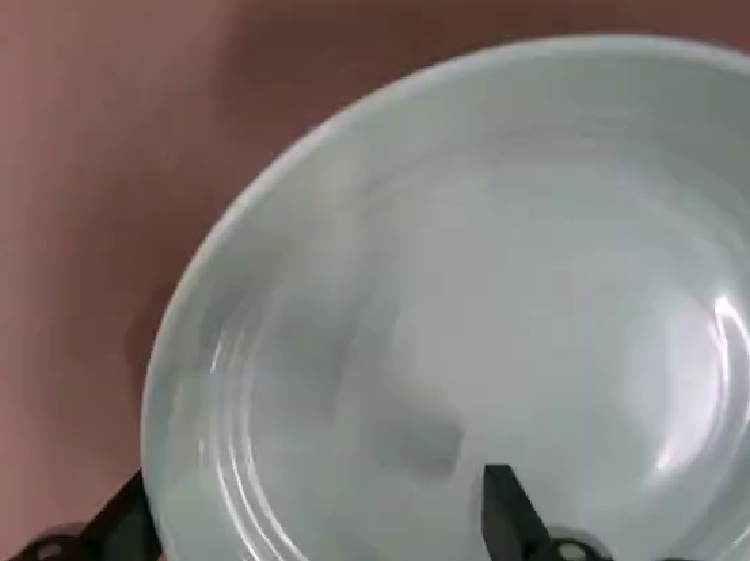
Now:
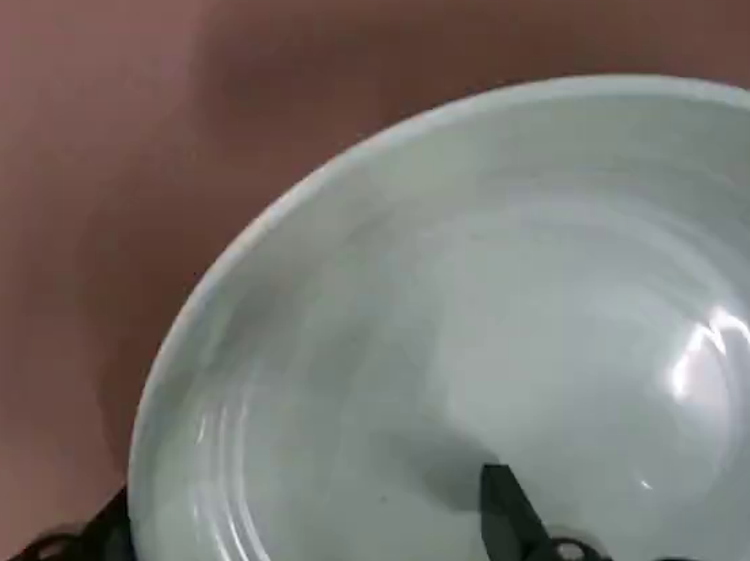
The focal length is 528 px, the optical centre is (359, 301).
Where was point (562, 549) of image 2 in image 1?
on the gripper
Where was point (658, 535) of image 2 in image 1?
out of view
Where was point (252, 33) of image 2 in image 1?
[442, 5]
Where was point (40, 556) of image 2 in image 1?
on the gripper
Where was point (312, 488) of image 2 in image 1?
[475, 442]
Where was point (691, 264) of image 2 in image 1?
out of view
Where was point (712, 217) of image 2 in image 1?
out of view
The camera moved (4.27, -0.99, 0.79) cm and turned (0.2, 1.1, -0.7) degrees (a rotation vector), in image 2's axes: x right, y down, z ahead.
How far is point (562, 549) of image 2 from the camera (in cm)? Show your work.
Match in image 1: it moves with the camera, so can't triangulate
Depth ≈ 9.6 cm
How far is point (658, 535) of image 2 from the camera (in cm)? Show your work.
Match in image 1: out of view, so can't triangulate
Depth ≈ 15.0 cm
